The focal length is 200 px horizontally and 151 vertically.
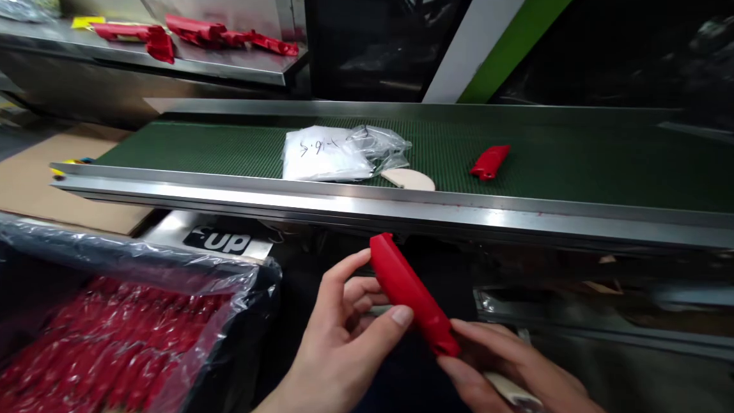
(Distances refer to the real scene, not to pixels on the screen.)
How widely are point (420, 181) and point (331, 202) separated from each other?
151 mm

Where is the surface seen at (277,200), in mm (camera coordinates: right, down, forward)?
(-145, -12, 315)

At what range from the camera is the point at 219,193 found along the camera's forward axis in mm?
332

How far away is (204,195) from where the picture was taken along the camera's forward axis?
1.081ft

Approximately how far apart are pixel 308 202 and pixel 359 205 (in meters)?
0.080

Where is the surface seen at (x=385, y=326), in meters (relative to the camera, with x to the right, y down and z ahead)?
(0.012, 0.106, 0.133)

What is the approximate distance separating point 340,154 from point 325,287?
289 mm

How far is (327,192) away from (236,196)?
0.160 metres

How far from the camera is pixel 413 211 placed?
319mm

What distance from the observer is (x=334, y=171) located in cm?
34.4

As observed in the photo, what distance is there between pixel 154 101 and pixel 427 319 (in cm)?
82.5

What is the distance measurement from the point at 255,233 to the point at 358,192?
15.13 inches

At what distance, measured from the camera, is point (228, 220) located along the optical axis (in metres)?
0.558

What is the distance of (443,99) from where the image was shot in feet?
1.716

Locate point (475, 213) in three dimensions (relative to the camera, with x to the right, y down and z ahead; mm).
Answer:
(158, 14, 318)

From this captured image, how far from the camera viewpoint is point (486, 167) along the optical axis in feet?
1.178

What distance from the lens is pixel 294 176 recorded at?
34.4 cm

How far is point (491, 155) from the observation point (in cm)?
38.0
